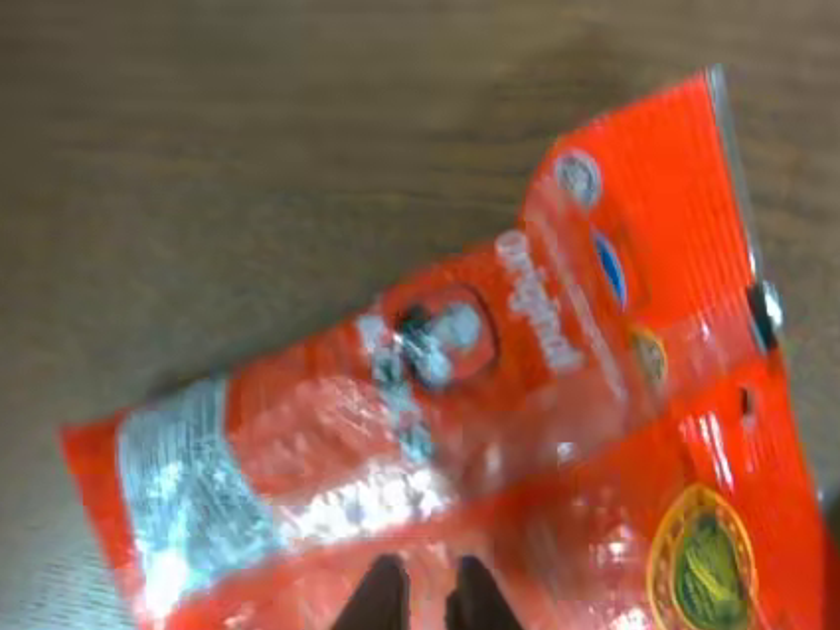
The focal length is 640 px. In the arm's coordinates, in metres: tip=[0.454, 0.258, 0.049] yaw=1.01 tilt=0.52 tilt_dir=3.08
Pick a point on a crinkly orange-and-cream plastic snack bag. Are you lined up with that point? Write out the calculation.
Crinkly orange-and-cream plastic snack bag: at (530, 421)
Where the gripper would land: (459, 546)
Offset right in the picture ~ 0.013 m
Offset up in the picture ~ 0.022 m
Picture right, in the arm's axes = (cos(yaw), sin(yaw)) = (cos(1.01), sin(1.01)) = (0.532, 0.847)
Picture up, in the arm's axes = (-sin(yaw), cos(yaw)) = (-0.847, 0.532)
Move = offset right * picture right + offset up * picture up = 0.013 * (0.532, 0.847) + 0.022 * (-0.847, 0.532) = (-0.012, 0.023) m
Goal = tip + move = (0.454, 0.258) + (-0.012, 0.023) = (0.442, 0.281) m
Distance to move = sqrt((-0.012)**2 + 0.023**2) = 0.026 m
Lined up (within 0.02 m)? 0.026 >= 0.02, so no
